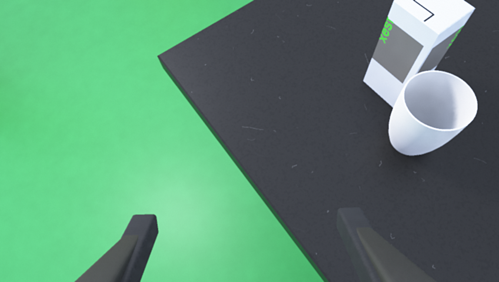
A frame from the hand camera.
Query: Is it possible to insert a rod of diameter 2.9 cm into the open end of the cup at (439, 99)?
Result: yep
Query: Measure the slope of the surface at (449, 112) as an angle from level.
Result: around 84°
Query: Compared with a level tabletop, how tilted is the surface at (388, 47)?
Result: around 90°
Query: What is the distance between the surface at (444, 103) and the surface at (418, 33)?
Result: around 8.3 cm
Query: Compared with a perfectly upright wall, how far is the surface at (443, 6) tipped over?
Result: around 90°
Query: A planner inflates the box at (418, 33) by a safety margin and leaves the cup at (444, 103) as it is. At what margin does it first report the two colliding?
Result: around 0.7 cm
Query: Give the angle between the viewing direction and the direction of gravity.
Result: around 26°
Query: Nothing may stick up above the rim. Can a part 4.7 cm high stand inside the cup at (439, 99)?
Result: yep
